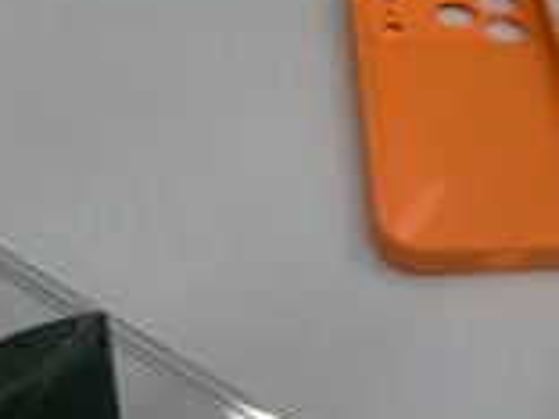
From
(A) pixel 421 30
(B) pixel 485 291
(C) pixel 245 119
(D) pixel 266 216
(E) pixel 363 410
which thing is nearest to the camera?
(E) pixel 363 410

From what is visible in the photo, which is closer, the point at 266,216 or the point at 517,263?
the point at 517,263

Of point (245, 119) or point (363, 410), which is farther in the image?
point (245, 119)

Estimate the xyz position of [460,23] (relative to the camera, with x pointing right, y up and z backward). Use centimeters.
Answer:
(7.0, 7.1, -29.8)

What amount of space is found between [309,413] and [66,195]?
10.4 cm

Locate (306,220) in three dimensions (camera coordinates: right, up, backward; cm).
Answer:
(0.9, -0.3, -23.2)

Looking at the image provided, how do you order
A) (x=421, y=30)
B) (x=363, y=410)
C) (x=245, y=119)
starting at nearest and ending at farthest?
(x=363, y=410) < (x=245, y=119) < (x=421, y=30)

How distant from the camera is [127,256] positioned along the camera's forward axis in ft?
0.74

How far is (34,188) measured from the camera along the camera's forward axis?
0.25 meters

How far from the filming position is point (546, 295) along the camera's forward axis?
0.679 ft

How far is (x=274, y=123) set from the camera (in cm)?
26.4

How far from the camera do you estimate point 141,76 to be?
0.28m

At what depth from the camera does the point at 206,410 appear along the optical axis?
190 mm

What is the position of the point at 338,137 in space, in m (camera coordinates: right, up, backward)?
(0.020, 0.023, -0.257)

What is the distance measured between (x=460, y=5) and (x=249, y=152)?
11.4 cm

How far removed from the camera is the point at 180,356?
0.662 feet

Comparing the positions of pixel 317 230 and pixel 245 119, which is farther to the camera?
pixel 245 119

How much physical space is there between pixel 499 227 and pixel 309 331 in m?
0.07

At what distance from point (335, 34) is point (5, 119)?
117mm

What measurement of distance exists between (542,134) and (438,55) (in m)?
0.05

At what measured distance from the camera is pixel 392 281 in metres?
0.21

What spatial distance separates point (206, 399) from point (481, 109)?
0.14 metres

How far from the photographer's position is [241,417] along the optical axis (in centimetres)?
18.8
